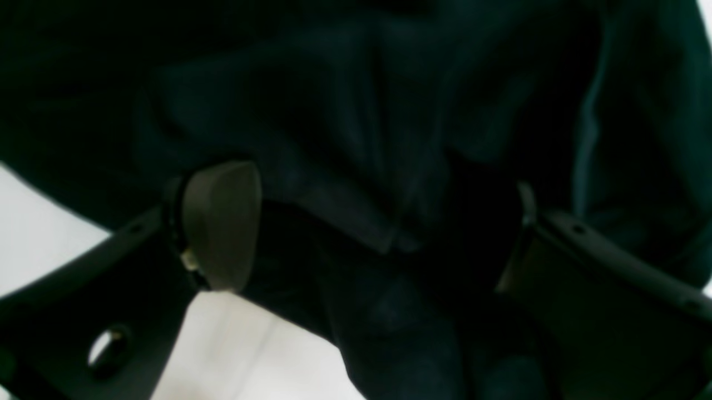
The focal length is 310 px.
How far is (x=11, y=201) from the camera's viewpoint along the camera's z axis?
25.1cm

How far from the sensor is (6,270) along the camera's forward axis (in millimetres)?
258

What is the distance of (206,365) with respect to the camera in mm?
194

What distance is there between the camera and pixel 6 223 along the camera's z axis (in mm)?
255

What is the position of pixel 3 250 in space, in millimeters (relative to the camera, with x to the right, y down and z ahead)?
(-307, 43, 258)

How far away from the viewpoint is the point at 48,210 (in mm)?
236

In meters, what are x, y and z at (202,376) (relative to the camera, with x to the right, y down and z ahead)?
(-0.100, 0.114, 0.195)

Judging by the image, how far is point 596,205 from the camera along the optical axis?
0.333ft

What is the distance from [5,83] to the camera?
6.53 inches

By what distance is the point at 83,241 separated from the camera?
0.690ft
